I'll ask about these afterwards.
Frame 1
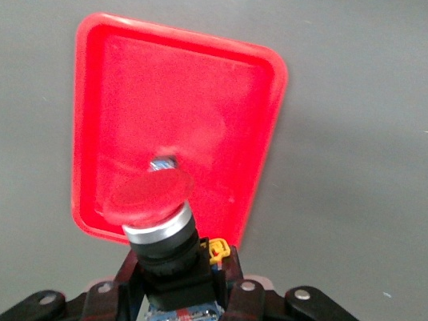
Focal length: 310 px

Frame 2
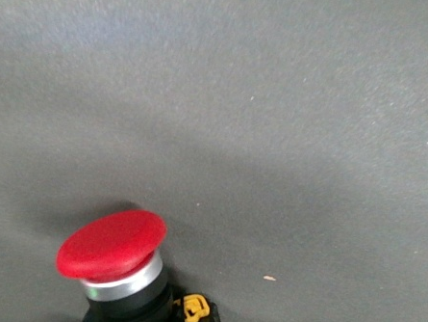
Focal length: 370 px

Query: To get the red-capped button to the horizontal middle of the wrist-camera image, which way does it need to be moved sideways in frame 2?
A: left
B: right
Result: B
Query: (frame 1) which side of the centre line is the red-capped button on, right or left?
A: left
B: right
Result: A
